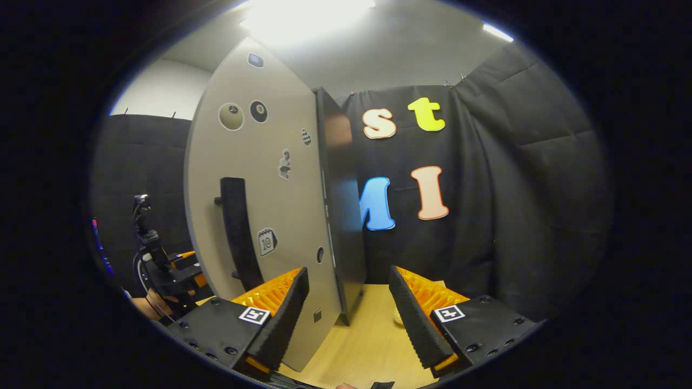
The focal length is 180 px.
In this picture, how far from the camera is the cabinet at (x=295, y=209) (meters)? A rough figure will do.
0.31 m from the camera.

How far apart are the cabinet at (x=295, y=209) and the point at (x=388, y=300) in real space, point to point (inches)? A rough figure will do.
The distance is about 22 in.

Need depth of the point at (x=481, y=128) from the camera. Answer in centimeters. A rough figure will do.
I'd estimate 59 cm.

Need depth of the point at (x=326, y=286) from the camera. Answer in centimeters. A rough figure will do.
The depth is 37 cm.

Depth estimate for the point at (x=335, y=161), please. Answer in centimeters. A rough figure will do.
The point at (x=335, y=161) sits about 48 cm away.

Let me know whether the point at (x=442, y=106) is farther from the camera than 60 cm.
yep

